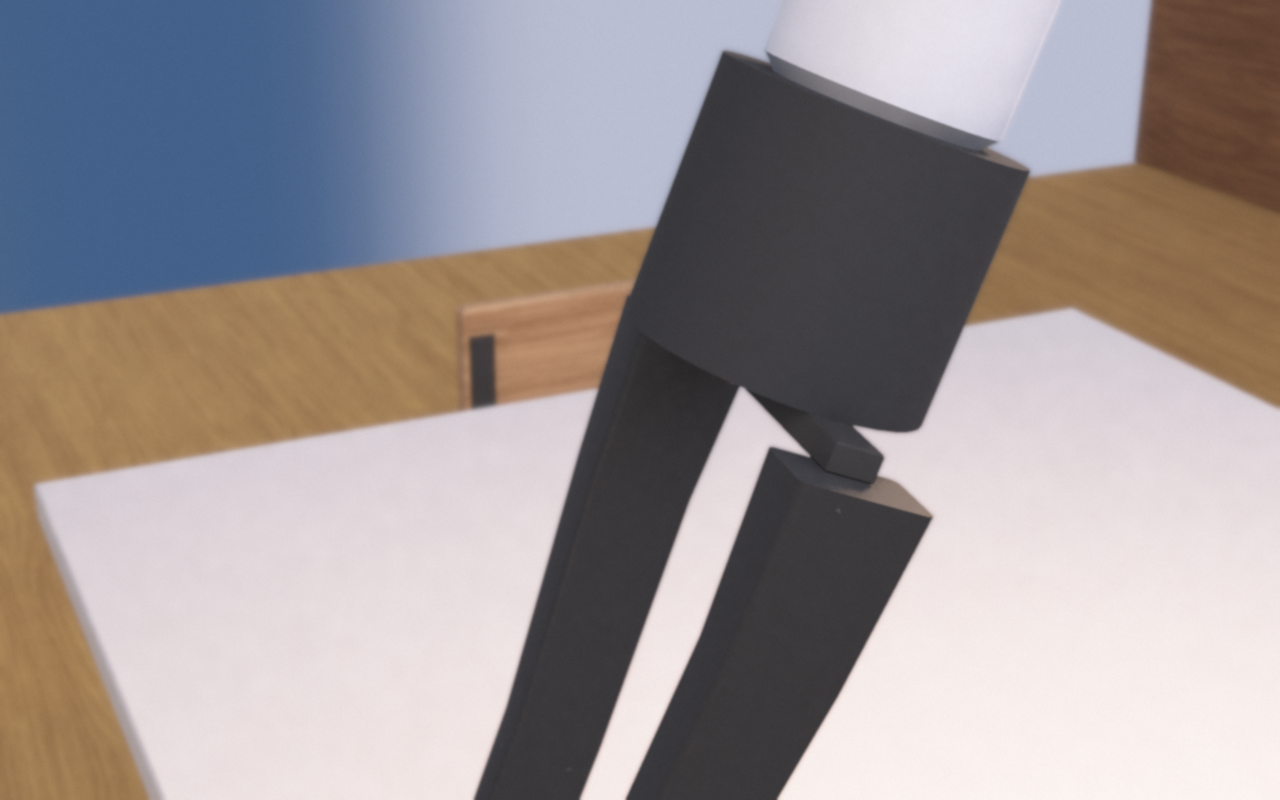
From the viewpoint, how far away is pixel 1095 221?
515.0 cm

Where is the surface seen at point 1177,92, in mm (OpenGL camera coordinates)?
(1585, 906, -5518)

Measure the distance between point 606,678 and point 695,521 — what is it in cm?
93.4

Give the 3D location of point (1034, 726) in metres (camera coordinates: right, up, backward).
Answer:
(0.231, -0.191, -1.097)

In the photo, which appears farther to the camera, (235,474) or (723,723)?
(235,474)

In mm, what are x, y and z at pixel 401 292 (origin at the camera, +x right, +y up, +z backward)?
(-582, 262, -4567)

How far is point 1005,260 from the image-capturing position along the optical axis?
189.95 inches

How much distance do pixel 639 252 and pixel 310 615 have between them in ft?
12.135

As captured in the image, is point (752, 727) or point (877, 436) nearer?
point (752, 727)

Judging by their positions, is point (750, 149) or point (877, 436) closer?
point (750, 149)

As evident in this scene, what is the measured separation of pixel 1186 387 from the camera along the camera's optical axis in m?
1.594

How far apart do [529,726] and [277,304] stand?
164.01 inches

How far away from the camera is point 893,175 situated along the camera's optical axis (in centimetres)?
32.5

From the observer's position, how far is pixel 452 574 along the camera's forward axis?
1.270 m

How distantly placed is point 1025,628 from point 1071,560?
10.8 centimetres

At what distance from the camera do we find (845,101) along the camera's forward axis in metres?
0.333

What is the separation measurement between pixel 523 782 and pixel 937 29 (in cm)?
19.2

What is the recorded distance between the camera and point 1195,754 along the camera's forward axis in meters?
1.070

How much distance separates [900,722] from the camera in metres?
1.100

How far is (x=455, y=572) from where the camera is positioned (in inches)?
50.12
